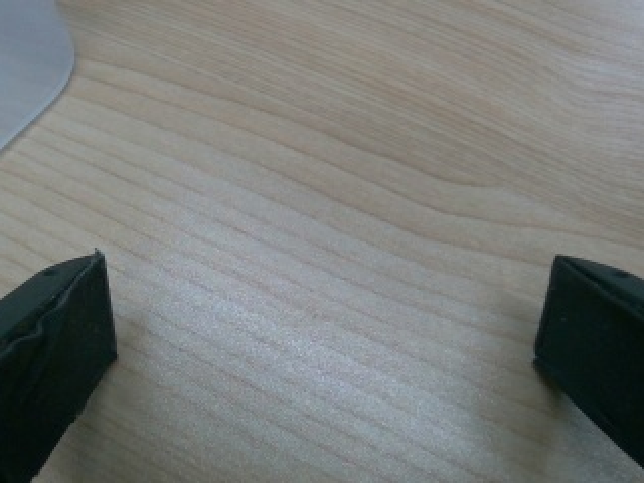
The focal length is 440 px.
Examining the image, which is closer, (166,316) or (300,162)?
(166,316)

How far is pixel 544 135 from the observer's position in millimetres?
131

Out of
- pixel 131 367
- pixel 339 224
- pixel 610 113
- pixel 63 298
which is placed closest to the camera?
pixel 63 298

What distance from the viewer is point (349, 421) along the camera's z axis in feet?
0.302

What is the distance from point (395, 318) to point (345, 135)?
54 millimetres

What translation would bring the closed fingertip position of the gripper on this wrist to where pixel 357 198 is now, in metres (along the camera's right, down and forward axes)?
(0.010, -0.018, 0.004)

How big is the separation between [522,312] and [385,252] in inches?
1.35

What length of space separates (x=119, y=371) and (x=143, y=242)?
0.032 meters

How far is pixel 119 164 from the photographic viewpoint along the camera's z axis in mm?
116

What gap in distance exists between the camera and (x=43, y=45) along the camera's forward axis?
0.432 feet

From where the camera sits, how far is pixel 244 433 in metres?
0.089

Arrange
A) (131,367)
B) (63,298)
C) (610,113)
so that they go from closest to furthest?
1. (63,298)
2. (131,367)
3. (610,113)

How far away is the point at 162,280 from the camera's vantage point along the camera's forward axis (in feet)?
0.335

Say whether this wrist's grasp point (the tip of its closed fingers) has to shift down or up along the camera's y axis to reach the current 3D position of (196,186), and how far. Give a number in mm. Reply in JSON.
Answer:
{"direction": "up", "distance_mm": 21}

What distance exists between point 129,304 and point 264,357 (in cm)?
3.4

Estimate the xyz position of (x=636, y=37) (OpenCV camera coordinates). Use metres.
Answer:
(0.103, -0.067, 0.152)

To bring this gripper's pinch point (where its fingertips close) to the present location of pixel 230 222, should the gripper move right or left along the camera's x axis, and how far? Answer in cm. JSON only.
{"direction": "left", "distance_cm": 2.3}

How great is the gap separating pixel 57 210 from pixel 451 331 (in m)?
0.102

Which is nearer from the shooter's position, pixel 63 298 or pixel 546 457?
pixel 63 298

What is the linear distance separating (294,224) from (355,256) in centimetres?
1.7

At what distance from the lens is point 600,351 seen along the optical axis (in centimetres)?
7.5

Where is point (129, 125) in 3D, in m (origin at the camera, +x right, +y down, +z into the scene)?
(-0.055, -0.033, 0.122)

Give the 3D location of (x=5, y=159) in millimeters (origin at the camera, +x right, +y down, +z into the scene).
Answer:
(-87, -23, 113)

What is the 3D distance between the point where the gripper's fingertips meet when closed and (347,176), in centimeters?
2.6

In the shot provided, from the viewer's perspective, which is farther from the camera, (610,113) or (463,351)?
(610,113)

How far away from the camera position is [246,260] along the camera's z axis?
10.6 cm

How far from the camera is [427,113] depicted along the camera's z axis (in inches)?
5.19
